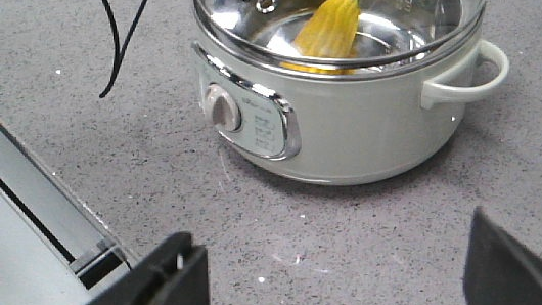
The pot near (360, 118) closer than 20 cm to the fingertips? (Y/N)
N
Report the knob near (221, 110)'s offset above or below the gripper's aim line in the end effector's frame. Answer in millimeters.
Shift 51 mm down.
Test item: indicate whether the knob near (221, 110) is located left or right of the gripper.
Left, as far as I can tell.
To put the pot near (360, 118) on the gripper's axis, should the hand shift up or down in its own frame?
Move the gripper down.
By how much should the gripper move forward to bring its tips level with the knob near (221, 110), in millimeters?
Roughly 263 mm ahead of the tips.
